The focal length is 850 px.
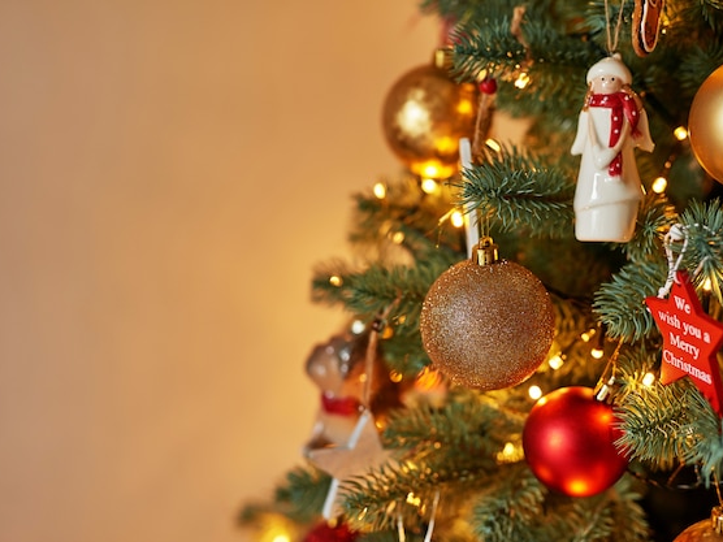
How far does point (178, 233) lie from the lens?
1.21m

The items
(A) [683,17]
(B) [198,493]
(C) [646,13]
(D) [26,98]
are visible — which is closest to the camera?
(C) [646,13]

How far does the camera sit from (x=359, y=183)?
1334 mm

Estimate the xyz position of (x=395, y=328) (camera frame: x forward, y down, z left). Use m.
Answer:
(0.78, 0.05, -0.03)

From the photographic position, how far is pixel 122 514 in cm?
121

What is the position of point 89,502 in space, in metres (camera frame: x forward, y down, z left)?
(1.18, 0.32, 0.38)

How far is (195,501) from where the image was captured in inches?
50.3

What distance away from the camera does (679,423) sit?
19.7 inches

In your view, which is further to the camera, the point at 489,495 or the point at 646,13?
the point at 489,495

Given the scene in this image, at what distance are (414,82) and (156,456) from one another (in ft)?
2.37

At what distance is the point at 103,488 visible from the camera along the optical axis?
3.92 ft

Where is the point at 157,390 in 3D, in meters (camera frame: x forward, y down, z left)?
(1.22, 0.17, 0.29)

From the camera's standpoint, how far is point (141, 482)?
1.23 m

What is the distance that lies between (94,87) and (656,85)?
2.48 ft

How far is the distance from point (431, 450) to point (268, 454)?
2.17ft

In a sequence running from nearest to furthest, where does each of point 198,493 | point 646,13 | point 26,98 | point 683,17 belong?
point 646,13 < point 683,17 < point 26,98 < point 198,493

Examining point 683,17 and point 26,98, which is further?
point 26,98

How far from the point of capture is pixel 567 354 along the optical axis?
2.19ft

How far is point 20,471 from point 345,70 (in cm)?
74

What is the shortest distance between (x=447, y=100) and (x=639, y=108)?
0.89 feet

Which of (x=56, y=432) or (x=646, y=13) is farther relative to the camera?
(x=56, y=432)

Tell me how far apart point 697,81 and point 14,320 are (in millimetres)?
880

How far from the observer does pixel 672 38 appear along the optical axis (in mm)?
650
